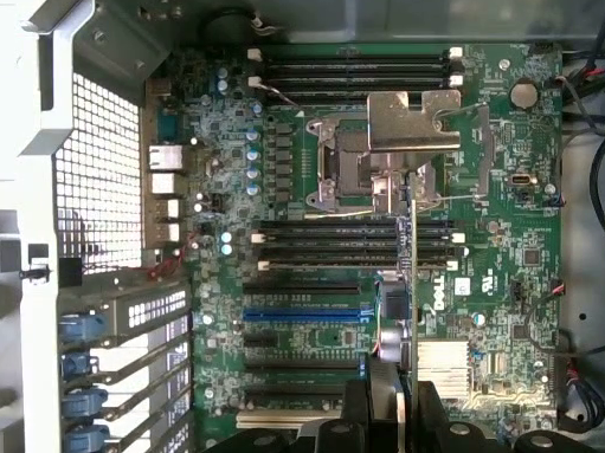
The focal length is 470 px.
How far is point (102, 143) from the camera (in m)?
0.273
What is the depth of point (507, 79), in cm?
34.7
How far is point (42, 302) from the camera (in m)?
0.212
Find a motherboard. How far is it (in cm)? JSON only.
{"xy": [329, 154], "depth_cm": 35.2}
